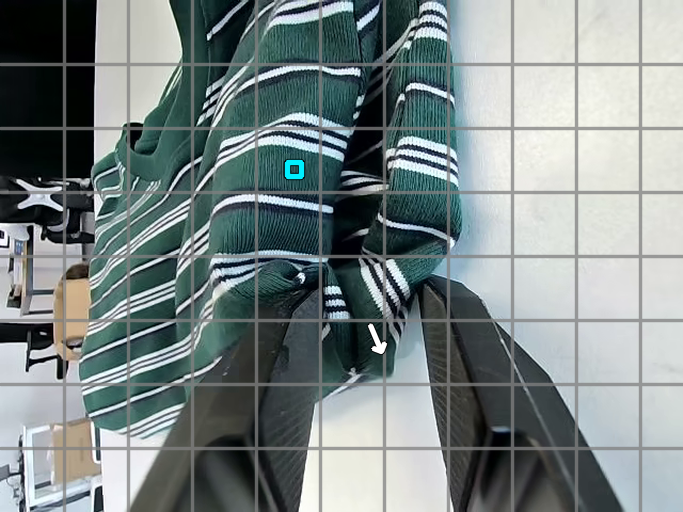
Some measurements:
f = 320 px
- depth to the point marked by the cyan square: 100 mm
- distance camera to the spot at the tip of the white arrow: 98 mm
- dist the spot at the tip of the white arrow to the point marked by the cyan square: 62 mm
